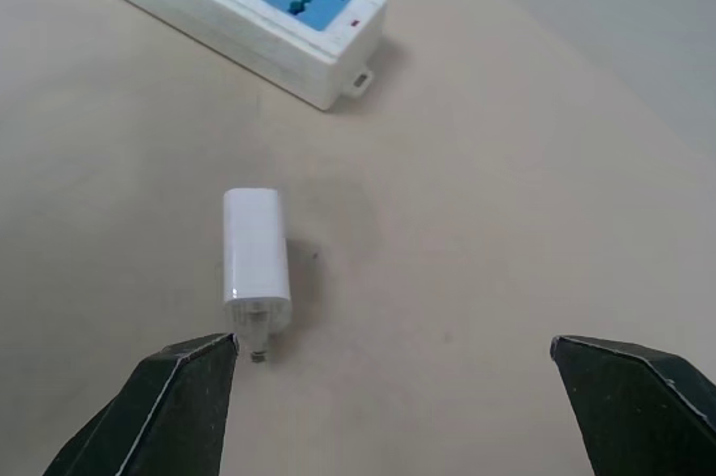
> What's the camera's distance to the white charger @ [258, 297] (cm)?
16.7 centimeters
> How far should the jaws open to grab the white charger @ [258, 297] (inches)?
0.8 inches
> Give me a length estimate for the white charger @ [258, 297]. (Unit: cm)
6.4 centimeters
